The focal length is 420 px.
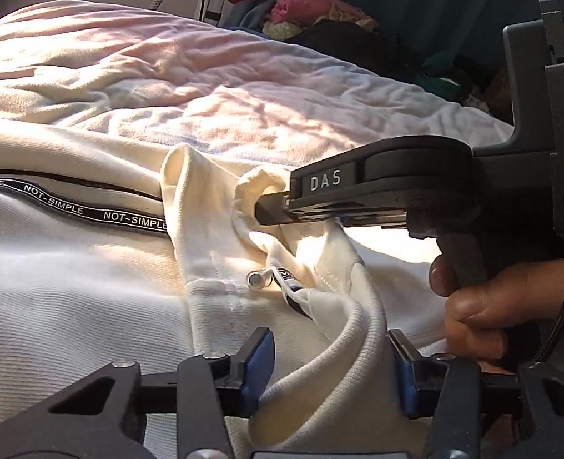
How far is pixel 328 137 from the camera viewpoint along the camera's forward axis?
467 mm

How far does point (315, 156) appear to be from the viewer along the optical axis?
16.65 inches

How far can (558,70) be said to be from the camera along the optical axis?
0.389 ft

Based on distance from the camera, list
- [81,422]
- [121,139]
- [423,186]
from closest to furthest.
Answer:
[81,422] < [423,186] < [121,139]

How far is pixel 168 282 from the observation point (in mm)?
217

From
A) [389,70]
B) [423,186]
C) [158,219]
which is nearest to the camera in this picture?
[423,186]

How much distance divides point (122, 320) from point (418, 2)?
1.862m

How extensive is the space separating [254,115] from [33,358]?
1.233ft

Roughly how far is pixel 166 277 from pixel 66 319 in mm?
80

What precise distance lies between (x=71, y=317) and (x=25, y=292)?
0.081 feet

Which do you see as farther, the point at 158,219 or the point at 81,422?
the point at 158,219

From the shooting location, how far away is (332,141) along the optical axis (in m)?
0.463

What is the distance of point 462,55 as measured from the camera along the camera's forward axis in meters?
1.739

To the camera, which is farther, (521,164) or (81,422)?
(521,164)

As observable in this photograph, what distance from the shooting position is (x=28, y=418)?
0.216 feet

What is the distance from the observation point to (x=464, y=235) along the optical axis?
0.170 metres

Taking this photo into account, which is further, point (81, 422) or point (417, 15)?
point (417, 15)

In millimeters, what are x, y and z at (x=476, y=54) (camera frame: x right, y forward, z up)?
(920, 1731, 867)

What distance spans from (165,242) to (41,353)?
0.411ft

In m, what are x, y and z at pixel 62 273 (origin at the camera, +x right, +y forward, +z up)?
(-0.105, 0.176, -0.020)

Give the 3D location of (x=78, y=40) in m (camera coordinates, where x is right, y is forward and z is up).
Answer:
(-0.262, 0.437, 0.235)

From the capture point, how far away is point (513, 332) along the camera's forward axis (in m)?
0.163

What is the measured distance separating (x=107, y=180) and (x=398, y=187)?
19.3 cm
